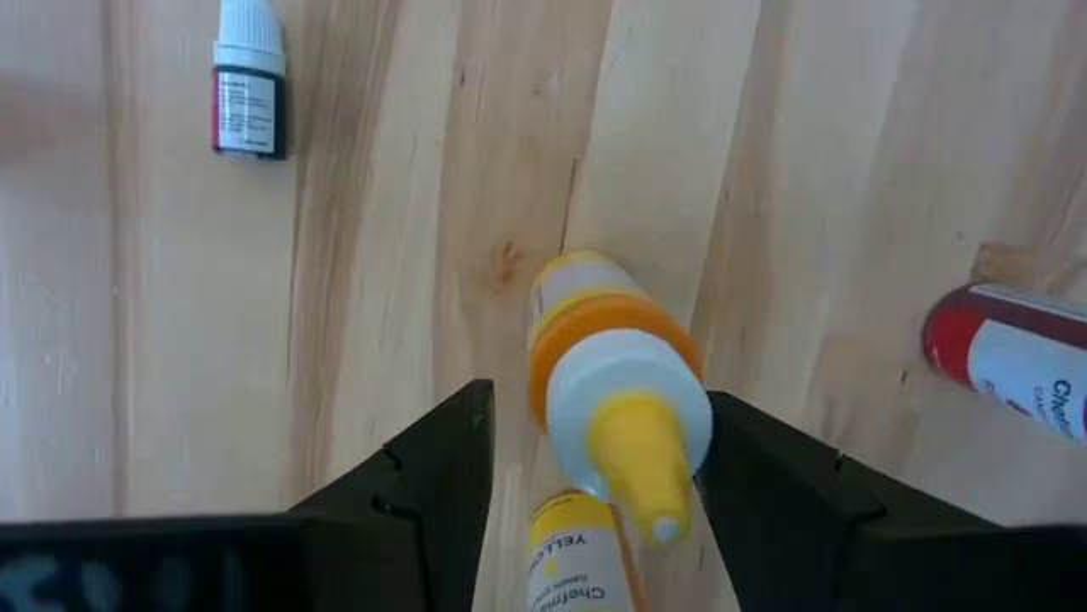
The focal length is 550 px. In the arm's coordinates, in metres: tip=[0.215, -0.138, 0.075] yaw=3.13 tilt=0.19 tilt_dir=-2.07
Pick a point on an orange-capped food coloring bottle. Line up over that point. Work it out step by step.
Orange-capped food coloring bottle: at (617, 393)
Spot straight below the gripper: (599, 407)
Offset right in the picture ≈ -0.002 m
Offset up in the picture ≈ 0.011 m
Picture right, in the arm's axes = (cos(yaw), sin(yaw)) = (cos(3.13), sin(3.13)) = (-1.000, 0.012)
Picture up, in the arm's axes = (-sin(yaw), cos(yaw)) = (-0.012, -1.000)
Move = offset right × picture right + offset up × picture up = -0.002 × (-1.000, 0.012) + 0.011 × (-0.012, -1.000) = (0.002, -0.011) m
Target = tip + move = (0.215, -0.138) + (0.002, -0.011) = (0.217, -0.149) m
Length of the move = √(0.002² + (-0.011)²) = 0.011 m
Already lined up (within 0.02 m)? 0.011 < 0.02, so yes
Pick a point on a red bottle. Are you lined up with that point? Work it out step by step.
Red bottle: at (1006, 337)
Spot straight below the gripper: (599, 407)
Offset right in the picture ≈ 0.124 m
Offset up in the picture ≈ 0.002 m
Picture right, in the arm's axes = (cos(yaw), sin(yaw)) = (cos(3.13), sin(3.13)) = (-1.000, 0.012)
Picture up, in the arm's axes = (-sin(yaw), cos(yaw)) = (-0.012, -1.000)
Move = offset right × picture right + offset up × picture up = 0.124 × (-1.000, 0.012) + 0.002 × (-0.012, -1.000) = (-0.124, -0.001) m
Target = tip + move = (0.215, -0.138) + (-0.124, -0.001) = (0.091, -0.139) m
Length of the move = √((-0.124)² + (-0.001)²) = 0.124 m
Lined up (within 0.02 m)? 0.124 ≥ 0.02, so no
